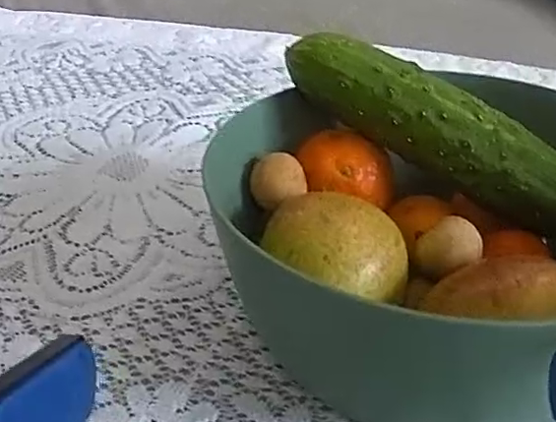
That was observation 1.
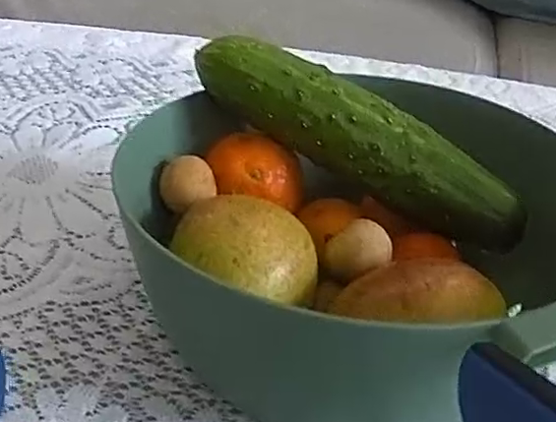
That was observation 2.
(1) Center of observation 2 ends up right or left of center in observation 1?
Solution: Right
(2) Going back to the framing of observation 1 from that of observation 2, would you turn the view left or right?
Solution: Left
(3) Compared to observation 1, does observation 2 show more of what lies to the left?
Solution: No
